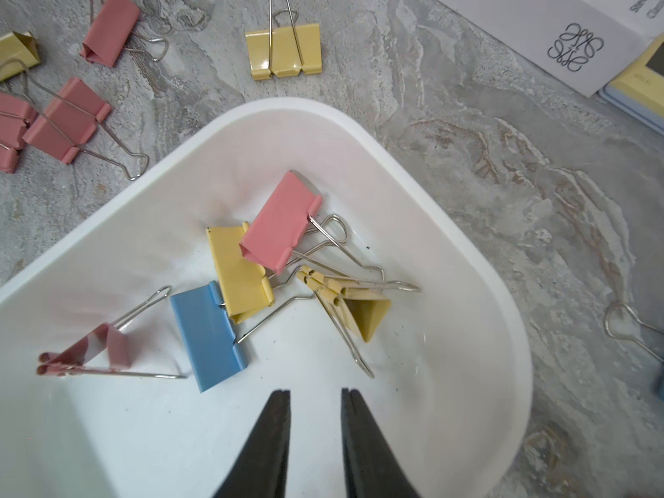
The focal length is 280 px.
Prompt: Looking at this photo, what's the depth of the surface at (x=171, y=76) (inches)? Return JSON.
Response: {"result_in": 8.0}

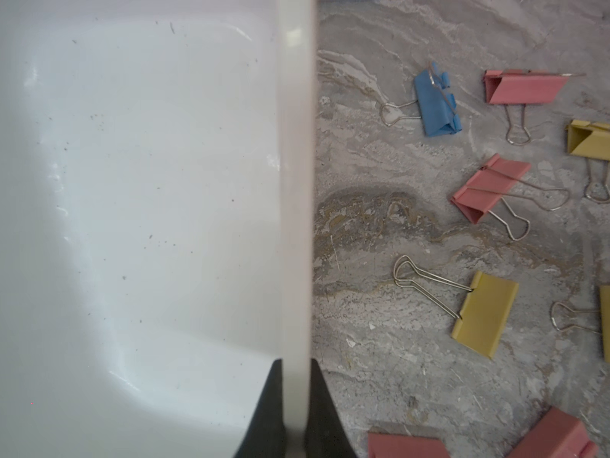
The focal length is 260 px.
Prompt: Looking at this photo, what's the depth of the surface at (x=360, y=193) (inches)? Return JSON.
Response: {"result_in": 8.4}

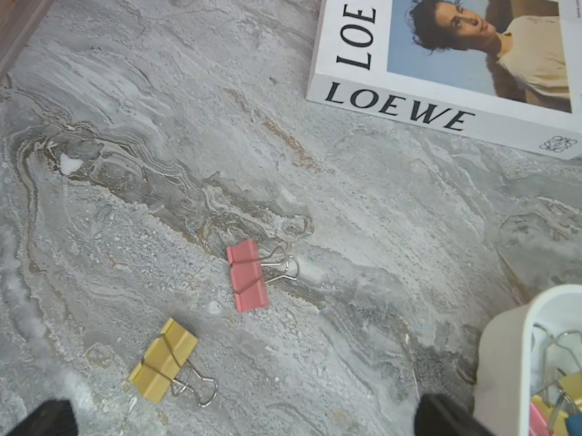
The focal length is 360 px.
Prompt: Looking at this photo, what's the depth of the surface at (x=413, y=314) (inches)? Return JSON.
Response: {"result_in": 12.5}

